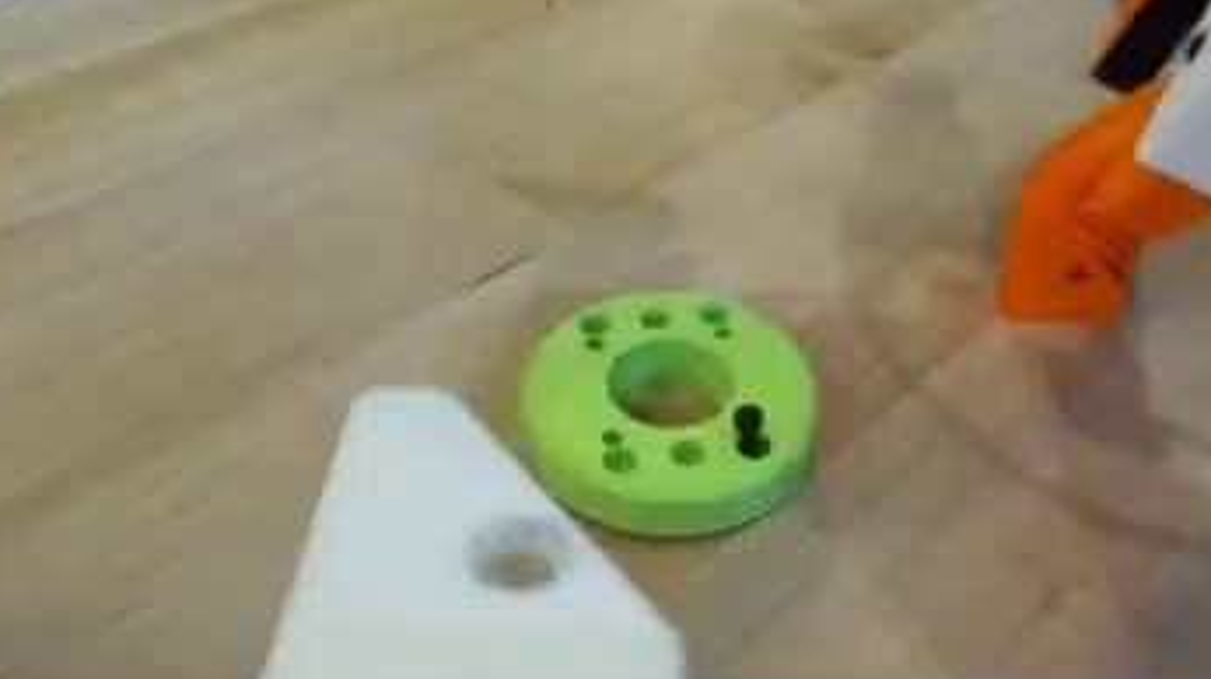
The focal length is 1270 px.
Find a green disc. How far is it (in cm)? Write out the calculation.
Position in the image: (666, 383)
Endpoints: (523, 414), (813, 414)
Size in the image = 813 - 523 = 290 px
Actual size ≈ 8.5 cm
Distance = focal length × actual size / size in the image = 1270 × 8.5 / 290 = 37.2 cm
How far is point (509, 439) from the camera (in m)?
0.387
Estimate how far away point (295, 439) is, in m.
0.384
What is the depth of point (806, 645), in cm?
33.3
